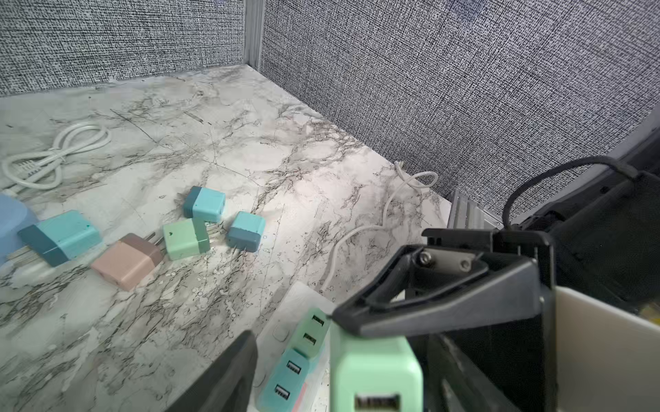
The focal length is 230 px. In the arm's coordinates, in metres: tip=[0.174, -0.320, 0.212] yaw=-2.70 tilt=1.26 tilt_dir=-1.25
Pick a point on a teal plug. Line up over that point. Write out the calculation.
Teal plug: pixel (280, 392)
Spot straight below the gripper: (338, 344)
Gap right in the picture: about -0.002 m
Gap up in the picture: about 0.003 m
Picture right, in the arm's axes = (cos(yaw), sin(yaw)) = (cos(-2.70), sin(-2.70)) = (-0.904, -0.427)
Picture up, in the arm's axes = (-sin(yaw), cos(yaw)) = (0.427, -0.904)
Move = gap right * picture right + gap up * picture up = -0.002 * (-0.904, -0.427) + 0.003 * (0.427, -0.904) = (0.003, -0.002) m
Goal = tip + move = (0.174, -0.320) + (0.003, -0.002) = (0.177, -0.322) m
Distance to move = sqrt(0.003^2 + (-0.002)^2) = 0.004 m
Already lined up (within 0.02 m)? 0.004 < 0.02, so yes
